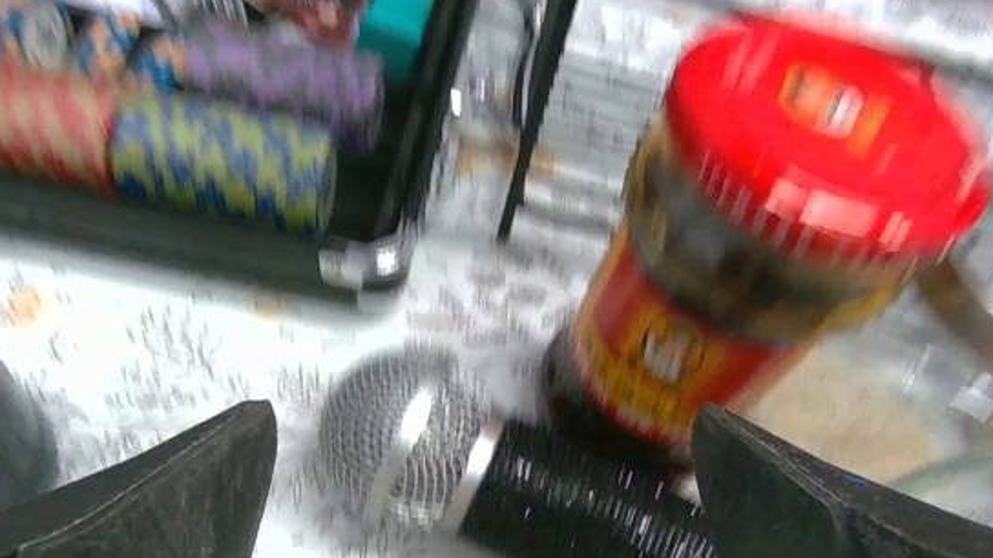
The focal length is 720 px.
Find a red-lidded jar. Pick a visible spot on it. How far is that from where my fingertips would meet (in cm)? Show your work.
Where the fingertips would meet: at (484, 421), depth ~ 14.9 cm
Red-lidded jar: at (807, 172), depth ~ 12.8 cm
Forward = object depth - fingertip depth = 12.8 - 14.9 = -2.1 cm
Right of the fingertips ~ 5.8 cm
Down from the fingertips ~ -4.7 cm
Distance = sqrt(forward**2 + right**2 + down**2) = sqrt((-2.1)**2 + 5.8**2 + (-4.7)**2) = 7.8 cm
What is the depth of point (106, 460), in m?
0.213
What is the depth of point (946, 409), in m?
0.182
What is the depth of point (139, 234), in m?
0.232
